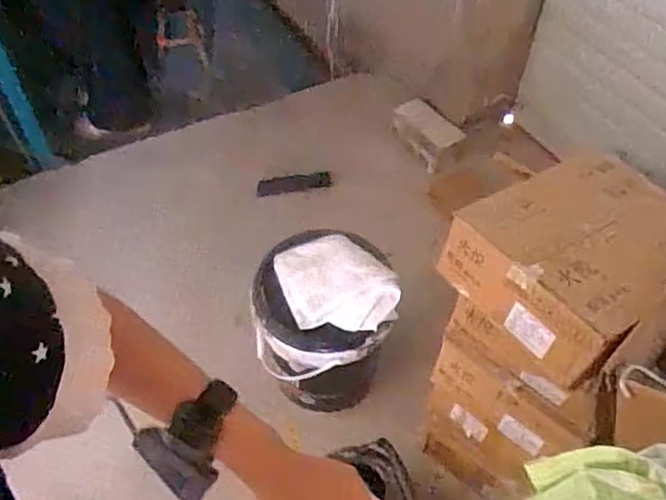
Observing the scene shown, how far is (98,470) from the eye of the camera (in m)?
1.29

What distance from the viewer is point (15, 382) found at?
31.2 centimetres

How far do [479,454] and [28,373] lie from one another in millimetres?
1094

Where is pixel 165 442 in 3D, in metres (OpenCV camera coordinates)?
(-0.132, 0.152, 0.466)

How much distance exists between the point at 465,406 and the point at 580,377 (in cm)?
32.6

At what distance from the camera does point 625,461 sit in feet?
2.12

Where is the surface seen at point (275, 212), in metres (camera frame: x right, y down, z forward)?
(-0.211, -0.137, 2.183)

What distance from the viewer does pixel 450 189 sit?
192.6 centimetres

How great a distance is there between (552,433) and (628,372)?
1.012 feet

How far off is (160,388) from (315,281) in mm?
789

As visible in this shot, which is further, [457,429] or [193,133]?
[193,133]

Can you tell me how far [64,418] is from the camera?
342 millimetres

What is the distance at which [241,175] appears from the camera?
219.9 cm

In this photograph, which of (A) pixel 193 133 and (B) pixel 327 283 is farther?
(A) pixel 193 133

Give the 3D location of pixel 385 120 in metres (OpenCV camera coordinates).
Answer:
(0.178, -0.443, 2.054)

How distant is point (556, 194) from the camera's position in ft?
3.63

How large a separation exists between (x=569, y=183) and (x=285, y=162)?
121.7 cm

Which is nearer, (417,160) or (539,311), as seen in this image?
(539,311)

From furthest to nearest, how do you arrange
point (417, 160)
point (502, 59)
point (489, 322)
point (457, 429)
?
point (417, 160)
point (502, 59)
point (457, 429)
point (489, 322)

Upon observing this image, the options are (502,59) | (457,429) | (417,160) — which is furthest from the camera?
(417,160)

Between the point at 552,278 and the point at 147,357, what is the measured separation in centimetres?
66.4

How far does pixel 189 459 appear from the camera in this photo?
46.6 centimetres

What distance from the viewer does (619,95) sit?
176.4 cm
